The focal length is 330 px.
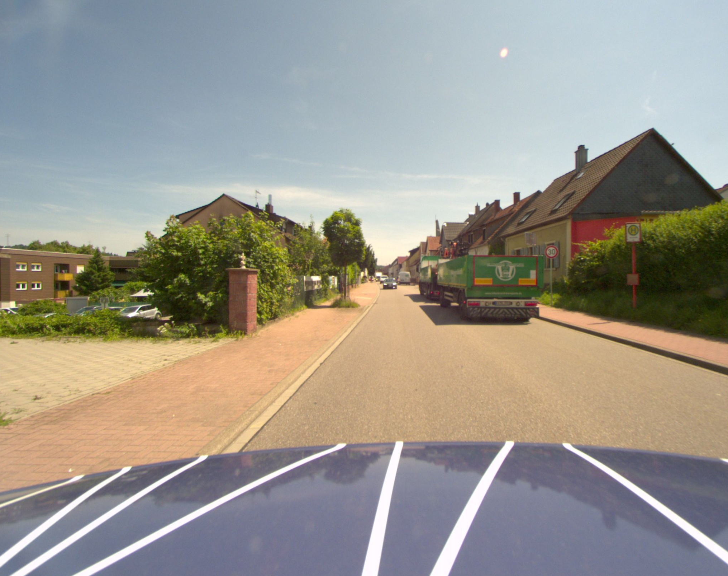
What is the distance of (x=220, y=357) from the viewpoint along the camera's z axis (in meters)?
7.20

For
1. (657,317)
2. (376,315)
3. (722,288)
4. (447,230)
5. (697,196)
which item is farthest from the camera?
(447,230)

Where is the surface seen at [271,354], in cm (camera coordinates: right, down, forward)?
(-198, 144, 748)

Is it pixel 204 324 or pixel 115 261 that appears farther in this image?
pixel 115 261

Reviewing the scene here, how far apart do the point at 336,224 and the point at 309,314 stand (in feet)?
17.1

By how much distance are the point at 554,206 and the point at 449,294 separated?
12013 millimetres

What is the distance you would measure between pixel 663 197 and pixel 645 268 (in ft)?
36.0

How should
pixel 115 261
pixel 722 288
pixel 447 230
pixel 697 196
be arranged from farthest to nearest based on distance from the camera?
pixel 115 261 > pixel 447 230 > pixel 697 196 > pixel 722 288

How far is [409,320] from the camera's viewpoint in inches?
490

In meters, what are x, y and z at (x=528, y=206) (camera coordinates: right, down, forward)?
(15.48, -7.57, 28.72)

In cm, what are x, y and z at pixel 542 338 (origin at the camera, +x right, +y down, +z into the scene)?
(489, 137, 846)

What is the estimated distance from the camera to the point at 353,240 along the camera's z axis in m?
16.1

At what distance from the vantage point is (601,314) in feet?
34.3

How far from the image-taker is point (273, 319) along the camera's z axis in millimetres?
11174

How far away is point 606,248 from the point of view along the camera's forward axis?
475 inches

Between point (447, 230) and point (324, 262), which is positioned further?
point (447, 230)

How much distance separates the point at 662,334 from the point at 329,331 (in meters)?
9.09

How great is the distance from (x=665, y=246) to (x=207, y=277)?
1333 centimetres

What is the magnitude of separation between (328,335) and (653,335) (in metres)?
8.56

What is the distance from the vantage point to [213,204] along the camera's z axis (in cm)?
3575

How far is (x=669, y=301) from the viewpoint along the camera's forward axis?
8.51m

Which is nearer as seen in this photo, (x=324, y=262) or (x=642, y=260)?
(x=642, y=260)

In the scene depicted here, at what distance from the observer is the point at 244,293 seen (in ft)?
29.1
